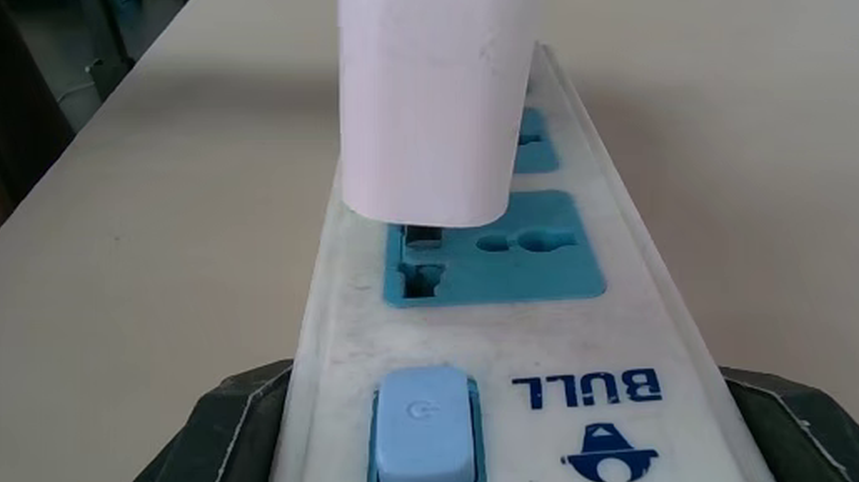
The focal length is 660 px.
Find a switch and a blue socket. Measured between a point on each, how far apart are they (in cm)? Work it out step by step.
Switch: pixel (419, 429), depth ≈ 7.2 cm
Blue socket: pixel (494, 256), depth ≈ 10.1 cm
Difference across the image ≈ 2.4 cm
Depth difference = 10.1 - 7.2 = 2.9 cm
Distance = sqrt(difference across the image^2 + depth difference^2) = sqrt(2.4^2 + 2.9^2) = 3.8 cm
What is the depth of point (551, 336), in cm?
8.7
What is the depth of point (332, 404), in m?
0.08
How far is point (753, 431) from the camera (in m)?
0.08
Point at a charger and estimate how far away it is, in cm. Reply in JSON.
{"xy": [439, 60], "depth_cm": 7.4}
